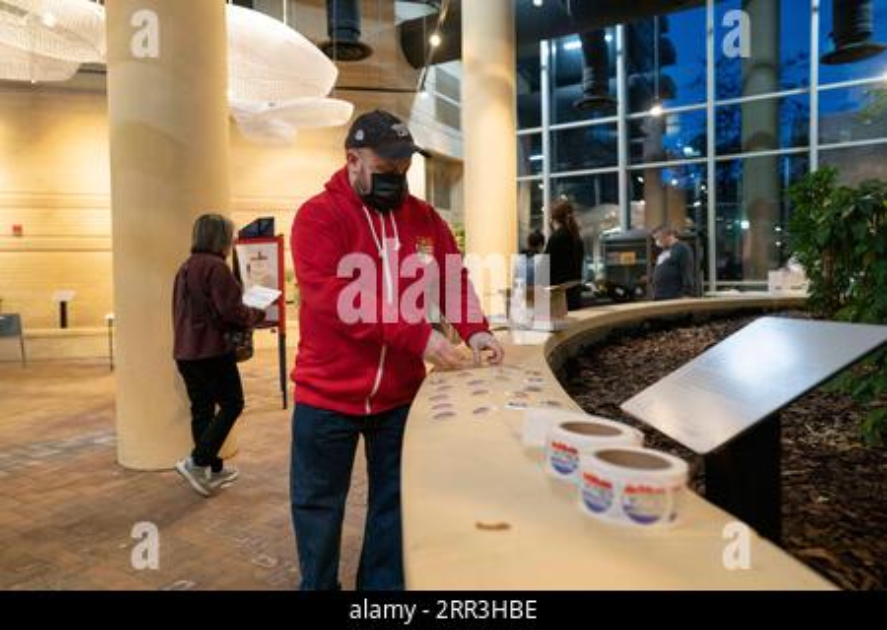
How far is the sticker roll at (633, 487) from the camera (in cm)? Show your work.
Edge pixels: (578, 484), (688, 484)
Real size ≈ 16.0 cm
Apparent size = 688 - 578 = 110 px
Focal length ≈ 650 px
Depth = focal length * real size / apparent size = 650 * 16.0 / 110 = 94.5 cm
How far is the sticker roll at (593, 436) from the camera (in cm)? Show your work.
Edge pixels: (550, 474), (636, 428)
Real size ≈ 17.2 cm
Apparent size = sqrt((636 - 550)^2 + (474 - 428)^2) = 98 px
Depth = focal length * real size / apparent size = 650 * 17.2 / 98 = 114.1 cm
